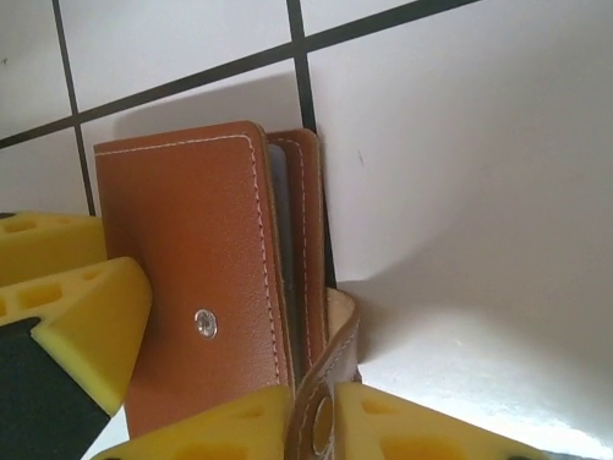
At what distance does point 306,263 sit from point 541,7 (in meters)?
0.074

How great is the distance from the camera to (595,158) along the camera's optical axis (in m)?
0.091

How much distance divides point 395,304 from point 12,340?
0.088m

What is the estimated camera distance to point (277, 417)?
0.076m

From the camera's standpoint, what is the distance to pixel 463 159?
10.4 cm

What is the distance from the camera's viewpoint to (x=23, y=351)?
4.25 inches

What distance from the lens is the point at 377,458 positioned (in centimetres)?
6.4

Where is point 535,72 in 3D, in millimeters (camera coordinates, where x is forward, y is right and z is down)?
(94, 45, -31)

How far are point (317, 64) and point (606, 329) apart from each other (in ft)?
0.282

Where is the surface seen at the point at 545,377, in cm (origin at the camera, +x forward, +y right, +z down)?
(10.2, 5.0, 3.1)

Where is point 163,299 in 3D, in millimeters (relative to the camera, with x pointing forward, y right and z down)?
(141, -42, 20)

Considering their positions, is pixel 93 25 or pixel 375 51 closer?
pixel 375 51

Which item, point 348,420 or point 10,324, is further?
point 10,324

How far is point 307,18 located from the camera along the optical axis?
11.9 centimetres

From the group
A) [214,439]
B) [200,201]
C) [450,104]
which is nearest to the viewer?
[214,439]

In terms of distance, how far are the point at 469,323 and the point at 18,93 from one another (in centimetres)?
19.1

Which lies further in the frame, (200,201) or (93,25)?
(93,25)

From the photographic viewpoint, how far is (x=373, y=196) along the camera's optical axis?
11.7 cm

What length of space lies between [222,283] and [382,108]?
0.059 m

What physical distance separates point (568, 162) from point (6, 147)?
21.3 centimetres

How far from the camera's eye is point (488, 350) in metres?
0.107

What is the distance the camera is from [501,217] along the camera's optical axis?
10.2 cm

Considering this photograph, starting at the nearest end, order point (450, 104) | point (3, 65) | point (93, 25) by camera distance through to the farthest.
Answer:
point (450, 104) < point (93, 25) < point (3, 65)
